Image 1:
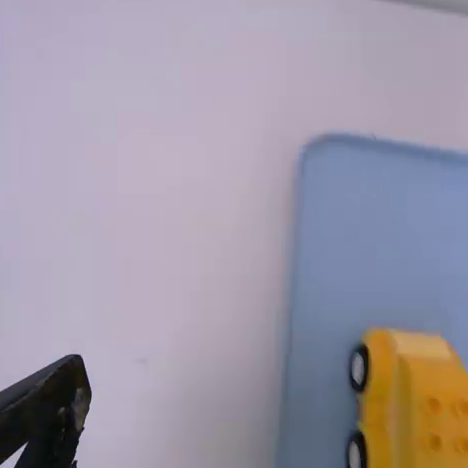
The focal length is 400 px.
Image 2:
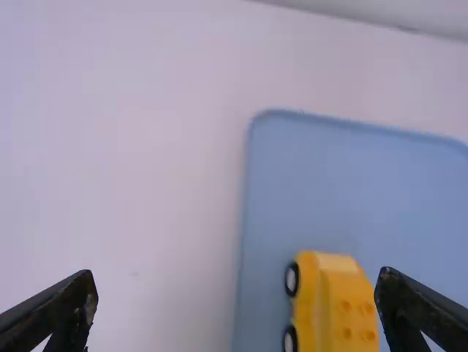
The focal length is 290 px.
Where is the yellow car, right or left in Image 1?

right

